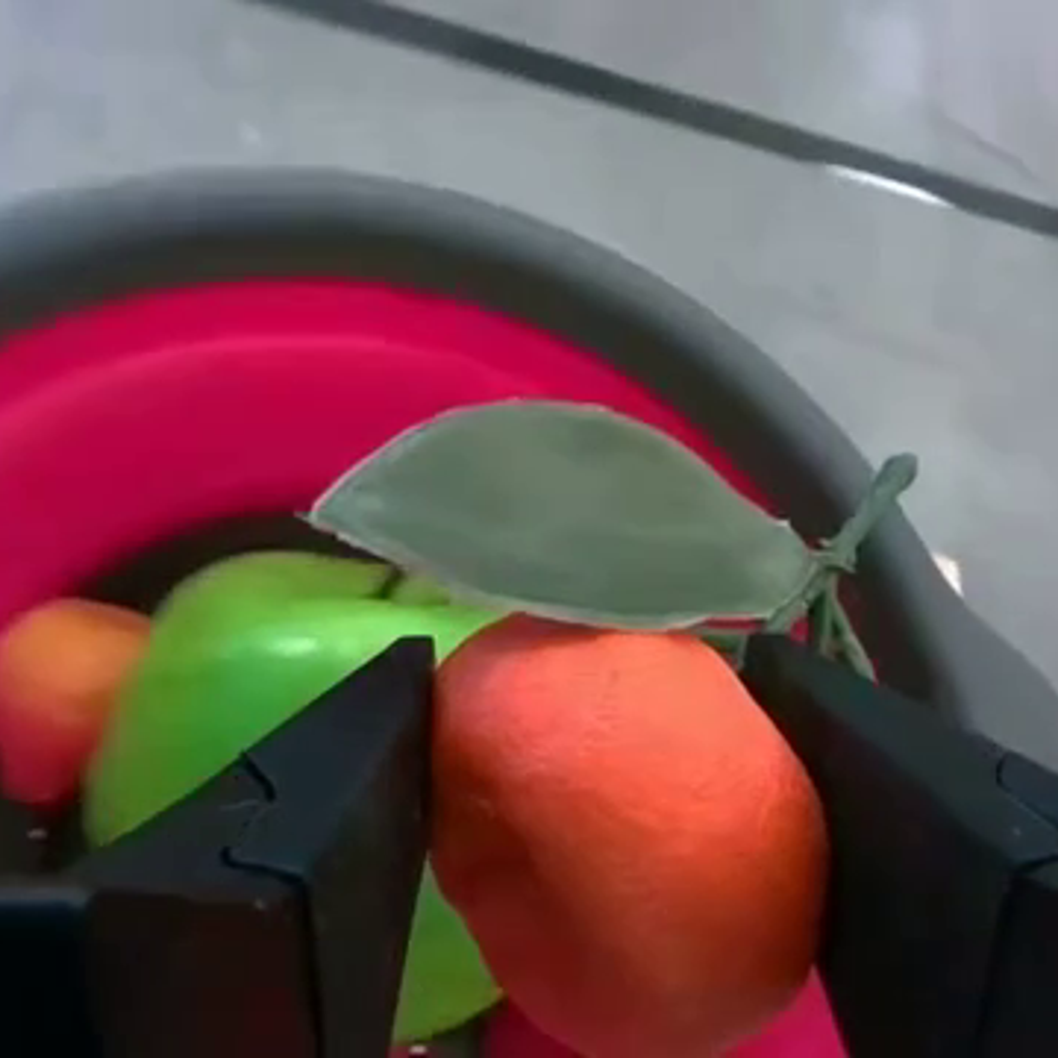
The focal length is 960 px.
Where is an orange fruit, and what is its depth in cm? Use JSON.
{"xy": [627, 850], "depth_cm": 8.1}
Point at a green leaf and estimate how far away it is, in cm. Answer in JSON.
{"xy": [536, 501], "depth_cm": 10.3}
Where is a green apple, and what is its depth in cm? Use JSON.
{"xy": [274, 618], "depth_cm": 13.2}
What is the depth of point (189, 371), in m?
0.16
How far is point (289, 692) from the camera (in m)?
0.13
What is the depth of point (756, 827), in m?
0.08
